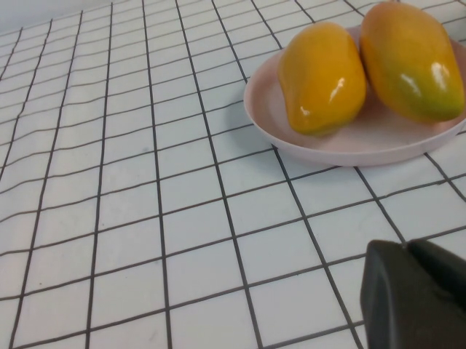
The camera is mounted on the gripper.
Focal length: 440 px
**The mango at <321, 69> — how wide is it in reality?
Options: 0.289 metres | 0.134 metres | 0.624 metres | 0.062 metres**
0.062 metres

**What is the direct line distance between the pink plate at <387, 138> and the mango at <321, 69>?
Options: 0.072 metres | 0.106 metres**
0.072 metres

